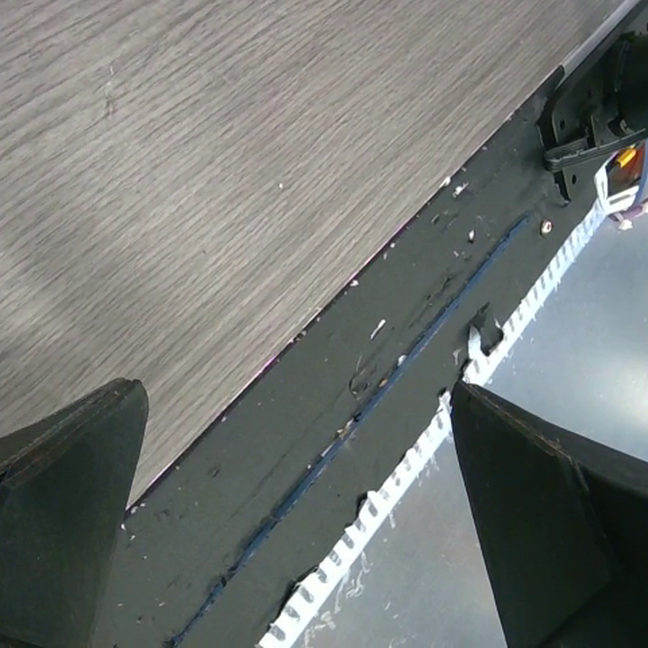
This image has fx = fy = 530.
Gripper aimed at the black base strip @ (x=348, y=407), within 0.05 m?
No.
